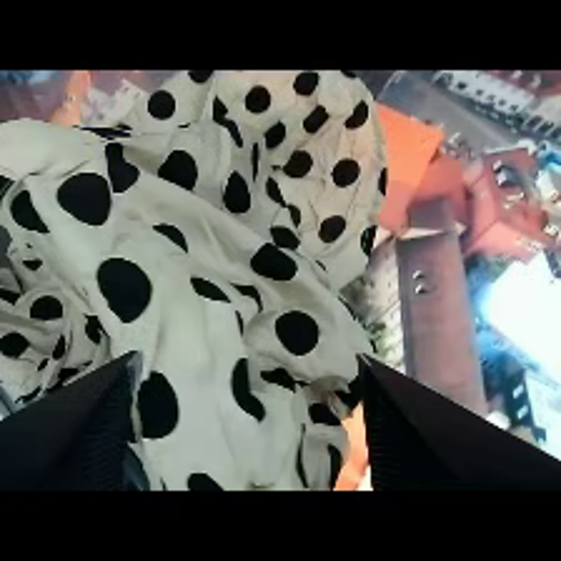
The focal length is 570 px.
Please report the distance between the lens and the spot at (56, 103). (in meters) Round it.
Estimated at 0.60 meters.

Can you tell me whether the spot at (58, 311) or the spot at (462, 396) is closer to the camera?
The spot at (462, 396), by the look of it.

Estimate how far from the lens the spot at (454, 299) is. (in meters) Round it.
It's 0.47 meters away.

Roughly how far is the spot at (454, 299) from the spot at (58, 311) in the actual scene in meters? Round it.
That's roughly 0.34 meters.

